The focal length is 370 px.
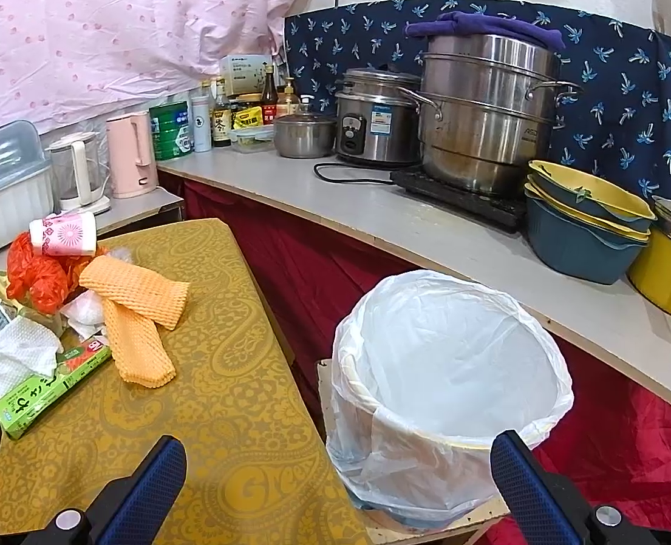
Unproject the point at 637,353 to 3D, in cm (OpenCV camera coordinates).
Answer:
(37.6, 8.3, 35.0)

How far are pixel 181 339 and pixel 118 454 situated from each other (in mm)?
155

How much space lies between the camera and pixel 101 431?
0.884 feet

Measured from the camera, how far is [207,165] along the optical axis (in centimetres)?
96.7

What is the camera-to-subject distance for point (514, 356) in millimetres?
423

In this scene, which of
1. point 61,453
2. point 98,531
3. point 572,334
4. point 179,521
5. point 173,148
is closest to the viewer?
point 98,531

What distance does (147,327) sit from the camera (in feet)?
1.21

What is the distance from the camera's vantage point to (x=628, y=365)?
13.07 inches

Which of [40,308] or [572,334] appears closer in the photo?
[40,308]

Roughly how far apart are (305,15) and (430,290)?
1.24 meters

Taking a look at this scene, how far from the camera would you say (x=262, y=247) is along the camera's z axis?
3.038 ft

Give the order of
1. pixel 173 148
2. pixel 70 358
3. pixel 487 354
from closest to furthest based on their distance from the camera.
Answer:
pixel 70 358 < pixel 487 354 < pixel 173 148

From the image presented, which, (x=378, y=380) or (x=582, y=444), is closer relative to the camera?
(x=378, y=380)

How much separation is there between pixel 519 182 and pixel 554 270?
0.21 m

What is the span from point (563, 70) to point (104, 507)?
1070 mm

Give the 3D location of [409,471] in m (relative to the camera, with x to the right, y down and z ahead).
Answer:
(0.065, 0.171, 0.290)

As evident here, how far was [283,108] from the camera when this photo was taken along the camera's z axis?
4.014ft

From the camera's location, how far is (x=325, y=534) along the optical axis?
8.26 inches

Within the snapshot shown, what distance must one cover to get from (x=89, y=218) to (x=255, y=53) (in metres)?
1.17

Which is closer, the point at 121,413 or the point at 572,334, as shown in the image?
the point at 121,413

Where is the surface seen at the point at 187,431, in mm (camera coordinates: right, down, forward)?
(-127, 130, 281)

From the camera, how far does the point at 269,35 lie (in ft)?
4.08

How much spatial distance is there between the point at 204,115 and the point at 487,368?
1.10 m
